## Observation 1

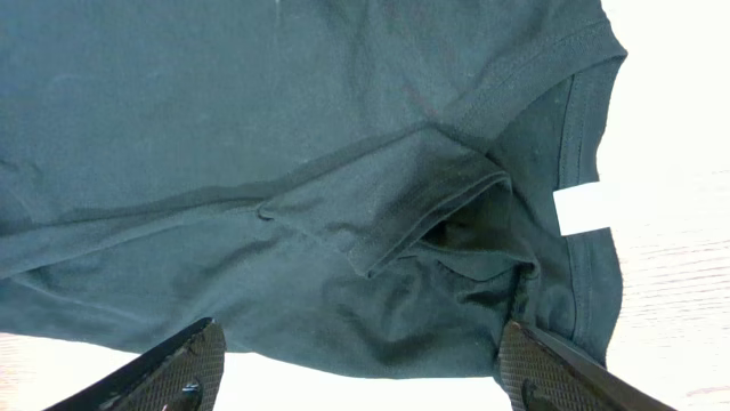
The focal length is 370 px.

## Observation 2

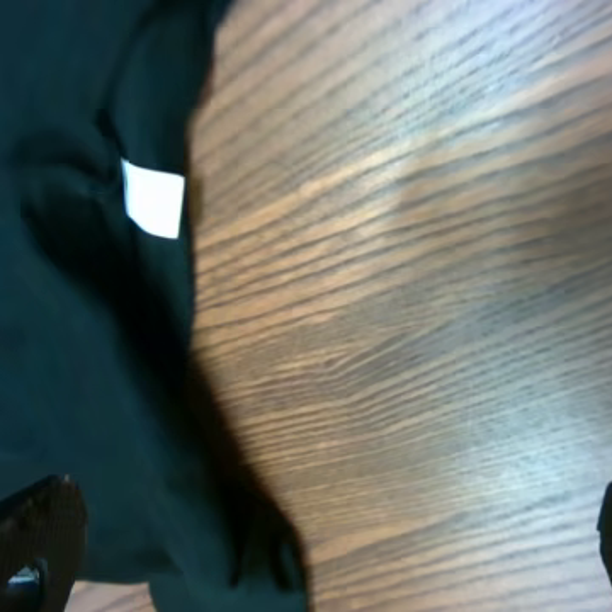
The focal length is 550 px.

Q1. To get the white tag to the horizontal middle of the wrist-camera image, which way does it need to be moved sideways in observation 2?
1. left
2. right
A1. 2

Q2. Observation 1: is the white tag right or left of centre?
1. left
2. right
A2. 2

